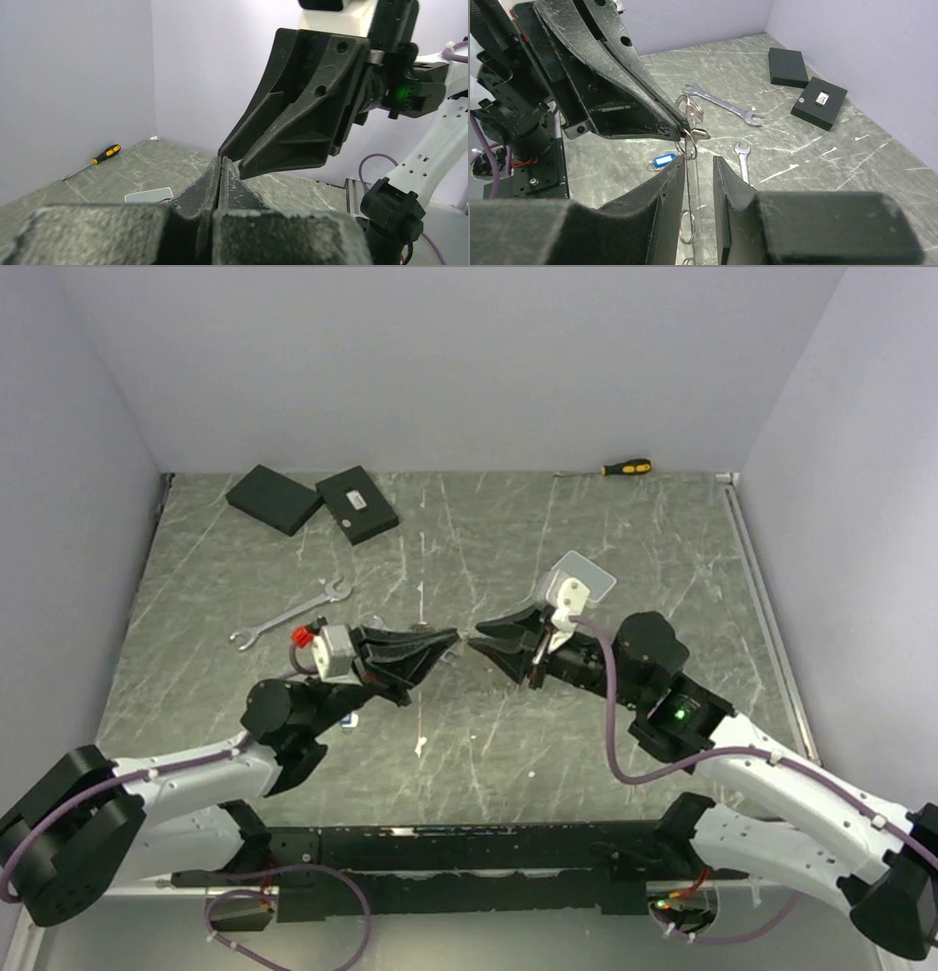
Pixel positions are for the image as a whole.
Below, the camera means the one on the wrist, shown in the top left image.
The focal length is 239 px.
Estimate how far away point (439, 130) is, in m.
0.40
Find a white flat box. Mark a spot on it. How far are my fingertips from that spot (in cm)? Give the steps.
Where the fingertips would meet: at (223, 162), depth: about 14.9 cm
White flat box: at (148, 195), depth: about 54.8 cm
Ahead = object depth - fingertip depth = 54.8 - 14.9 = 39.9 cm
Right of the fingertips: about -19.0 cm
Down from the fingertips: about 12.5 cm
Straight-line distance = sqrt(ahead^2 + right^2 + down^2) = sqrt(39.9^2 + (-19.0)^2 + 12.5^2) = 45.9 cm
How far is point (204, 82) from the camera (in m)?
0.81
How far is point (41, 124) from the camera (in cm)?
55.6
